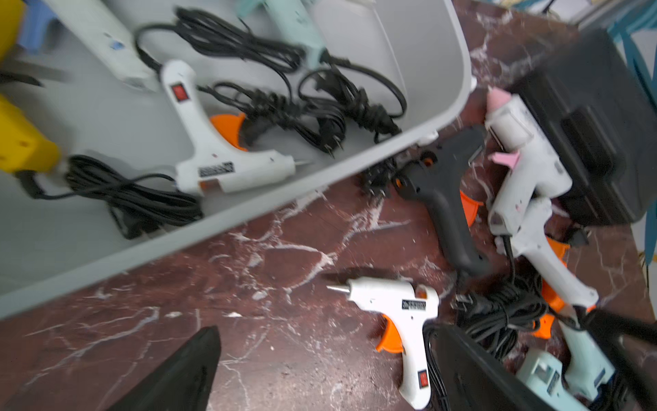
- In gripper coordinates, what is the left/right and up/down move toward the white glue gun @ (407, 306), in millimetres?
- 82 mm right; 108 mm down.
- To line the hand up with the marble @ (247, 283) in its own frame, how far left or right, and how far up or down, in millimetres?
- 78 mm left; 76 mm down.
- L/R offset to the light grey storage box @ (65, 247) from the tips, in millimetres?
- 212 mm left.
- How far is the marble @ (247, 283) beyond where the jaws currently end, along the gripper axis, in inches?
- 4.1 in.
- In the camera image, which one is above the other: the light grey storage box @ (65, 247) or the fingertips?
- The light grey storage box @ (65, 247).
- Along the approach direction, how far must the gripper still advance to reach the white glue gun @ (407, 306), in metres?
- 0.106 m.
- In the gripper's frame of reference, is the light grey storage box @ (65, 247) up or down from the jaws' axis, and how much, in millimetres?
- 24 mm down.
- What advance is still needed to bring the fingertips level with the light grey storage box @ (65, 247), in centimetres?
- 8.8 cm.
